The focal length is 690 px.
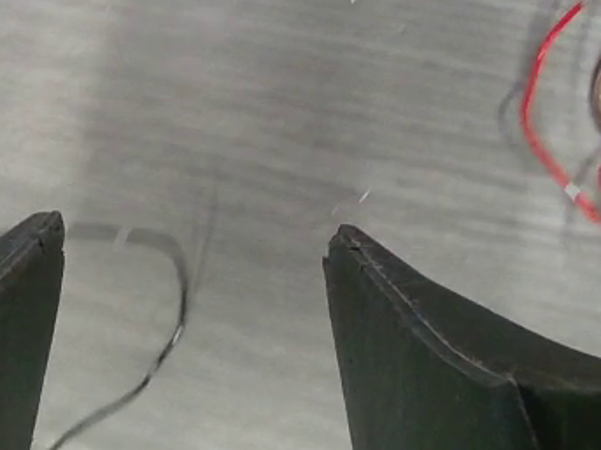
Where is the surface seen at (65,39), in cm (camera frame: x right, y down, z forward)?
(-6.1, -4.9, 17.1)

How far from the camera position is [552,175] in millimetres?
171

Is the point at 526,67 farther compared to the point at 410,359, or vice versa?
the point at 526,67

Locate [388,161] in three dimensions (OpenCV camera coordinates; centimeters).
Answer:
(2.1, -1.6, 17.2)

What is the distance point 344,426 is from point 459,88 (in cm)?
9.3

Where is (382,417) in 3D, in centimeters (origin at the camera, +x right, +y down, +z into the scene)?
(1.2, 2.9, 11.0)

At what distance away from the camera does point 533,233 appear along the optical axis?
6.86 inches

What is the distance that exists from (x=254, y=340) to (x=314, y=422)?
2.7 cm

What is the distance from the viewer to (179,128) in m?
0.174

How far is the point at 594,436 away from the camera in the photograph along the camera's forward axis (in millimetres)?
54

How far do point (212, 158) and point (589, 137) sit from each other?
8.9cm

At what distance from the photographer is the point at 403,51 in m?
0.166

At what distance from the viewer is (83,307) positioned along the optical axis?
7.43 inches

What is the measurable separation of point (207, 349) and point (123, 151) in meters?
0.058

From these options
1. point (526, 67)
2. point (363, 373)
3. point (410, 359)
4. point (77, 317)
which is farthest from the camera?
point (77, 317)

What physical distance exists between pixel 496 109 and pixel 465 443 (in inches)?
4.21

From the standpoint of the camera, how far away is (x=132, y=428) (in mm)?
197

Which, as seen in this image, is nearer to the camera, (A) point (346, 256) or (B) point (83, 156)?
(A) point (346, 256)

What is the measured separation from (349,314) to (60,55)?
10.2 centimetres

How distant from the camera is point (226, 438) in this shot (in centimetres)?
19.5

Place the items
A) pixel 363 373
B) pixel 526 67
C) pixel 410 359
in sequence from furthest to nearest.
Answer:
pixel 526 67 > pixel 363 373 > pixel 410 359

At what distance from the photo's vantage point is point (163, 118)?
0.570ft

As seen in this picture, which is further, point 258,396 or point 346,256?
point 258,396
